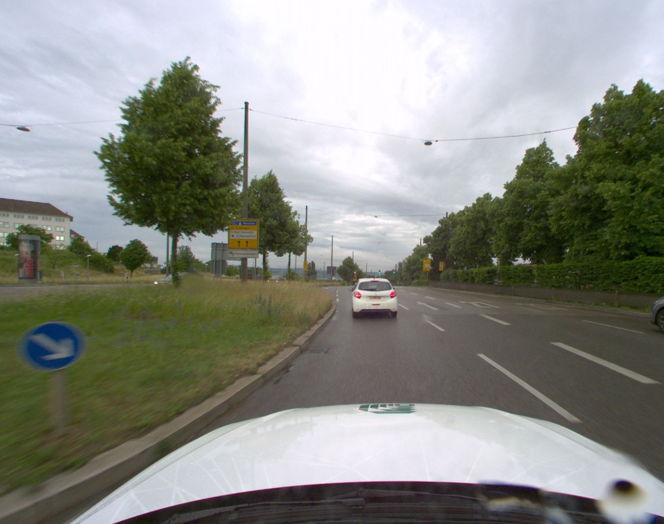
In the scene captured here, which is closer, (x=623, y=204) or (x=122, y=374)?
(x=122, y=374)

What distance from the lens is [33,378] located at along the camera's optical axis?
16.3ft

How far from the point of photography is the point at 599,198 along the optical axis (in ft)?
56.7

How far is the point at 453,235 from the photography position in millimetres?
46084

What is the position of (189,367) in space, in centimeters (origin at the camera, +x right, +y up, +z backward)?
(-203, -153, -530)

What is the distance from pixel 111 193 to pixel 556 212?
24.8m

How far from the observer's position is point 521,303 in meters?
20.1

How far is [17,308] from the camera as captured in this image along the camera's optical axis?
11.2m

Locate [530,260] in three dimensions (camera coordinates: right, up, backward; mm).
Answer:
(18518, 114, -29408)

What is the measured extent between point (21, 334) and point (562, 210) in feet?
85.5

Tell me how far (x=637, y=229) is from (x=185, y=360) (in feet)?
67.7

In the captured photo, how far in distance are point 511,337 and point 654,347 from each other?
2869 mm

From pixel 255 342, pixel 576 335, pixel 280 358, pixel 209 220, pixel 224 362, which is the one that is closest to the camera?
pixel 224 362

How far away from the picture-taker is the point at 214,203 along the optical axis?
14.8 m

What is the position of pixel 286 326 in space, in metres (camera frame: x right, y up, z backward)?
(-1.18, -1.76, -9.59)

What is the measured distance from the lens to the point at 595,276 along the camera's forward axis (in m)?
17.6

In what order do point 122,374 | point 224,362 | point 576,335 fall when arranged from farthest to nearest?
point 576,335
point 224,362
point 122,374

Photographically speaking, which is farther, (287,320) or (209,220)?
(209,220)

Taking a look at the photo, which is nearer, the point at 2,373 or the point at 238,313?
the point at 2,373

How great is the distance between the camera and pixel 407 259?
76724 mm

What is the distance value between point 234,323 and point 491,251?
109 ft

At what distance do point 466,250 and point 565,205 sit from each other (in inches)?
684

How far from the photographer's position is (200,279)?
18.2 m
